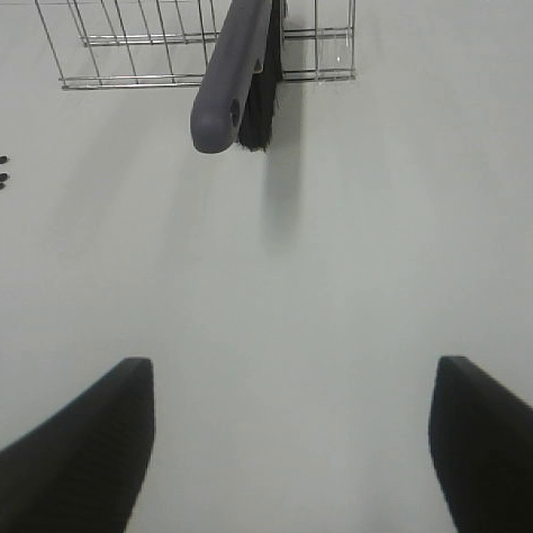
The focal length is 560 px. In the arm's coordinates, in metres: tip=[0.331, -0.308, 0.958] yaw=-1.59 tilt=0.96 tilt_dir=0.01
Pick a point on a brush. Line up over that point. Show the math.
Brush: at (236, 79)
Spot straight below the gripper: below the image
Error right in the image ~ -0.035 m
Error up in the image ~ 0.251 m
Image right, in the arm's axes = (cos(yaw), sin(yaw)) = (cos(-1.59), sin(-1.59)) = (-0.019, -1.000)
Image up, in the arm's axes = (-sin(yaw), cos(yaw)) = (1.000, -0.019)
Move = error right * image right + error up * image up = -0.035 * (-0.019, -1.000) + 0.251 * (1.000, -0.019) = (0.252, 0.030) m
Goal = tip + move = (0.331, -0.308) + (0.252, 0.030) = (0.583, -0.278) m
Distance to move = sqrt(0.252**2 + 0.030**2) = 0.254 m
Already lined up (within 0.02 m)? 0.254 >= 0.02, so no
